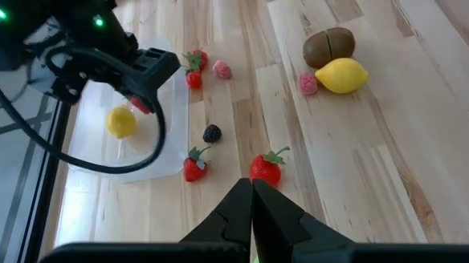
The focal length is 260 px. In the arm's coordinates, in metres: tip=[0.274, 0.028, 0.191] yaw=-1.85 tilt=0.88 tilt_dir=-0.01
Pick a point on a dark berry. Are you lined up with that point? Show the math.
Dark berry: at (212, 133)
Going straight down, the gripper lands at: (299, 246)
Gap right in the image ~ -0.095 m
Gap up in the image ~ 0.144 m
Image right, in the arm's axes = (cos(yaw), sin(yaw)) = (cos(-1.85), sin(-1.85)) = (-0.276, -0.961)
Image up, in the arm's axes = (-sin(yaw), cos(yaw)) = (0.961, -0.276)
Move = gap right * image right + gap up * image up = -0.095 * (-0.276, -0.961) + 0.144 * (0.961, -0.276) = (0.165, 0.052) m
New position = tip + move = (0.274, 0.028) + (0.165, 0.052) = (0.439, 0.080) m
Distance to move = sqrt(0.165**2 + 0.052**2) = 0.173 m
Lined up (within 0.02 m)? 0.173 >= 0.02, so no
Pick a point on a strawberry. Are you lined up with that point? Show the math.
Strawberry: at (264, 169)
Going straight down, the gripper lands at: (299, 246)
Gap right in the image ~ -0.027 m
Gap up in the image ~ 0.080 m
Image right, in the arm's axes = (cos(yaw), sin(yaw)) = (cos(-1.85), sin(-1.85)) = (-0.276, -0.961)
Image up, in the arm's axes = (-sin(yaw), cos(yaw)) = (0.961, -0.276)
Move = gap right * image right + gap up * image up = -0.027 * (-0.276, -0.961) + 0.080 * (0.961, -0.276) = (0.084, 0.004) m
New position = tip + move = (0.274, 0.028) + (0.084, 0.004) = (0.358, 0.032) m
Distance to move = sqrt(0.084**2 + 0.004**2) = 0.084 m
Lined up (within 0.02 m)? 0.084 >= 0.02, so no
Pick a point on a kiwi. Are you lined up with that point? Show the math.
Kiwi: at (330, 44)
Going straight down, the gripper lands at: (299, 246)
Gap right in the image ~ 0.070 m
Gap up in the image ~ 0.232 m
Image right, in the arm's axes = (cos(yaw), sin(yaw)) = (cos(-1.85), sin(-1.85)) = (-0.276, -0.961)
Image up, in the arm's axes = (-sin(yaw), cos(yaw)) = (0.961, -0.276)
Move = gap right * image right + gap up * image up = 0.070 * (-0.276, -0.961) + 0.232 * (0.961, -0.276) = (0.204, -0.131) m
New position = tip + move = (0.274, 0.028) + (0.204, -0.131) = (0.478, -0.103) m
Distance to move = sqrt(0.204**2 + (-0.131)**2) = 0.242 m
Lined up (within 0.02 m)? 0.242 >= 0.02, so no
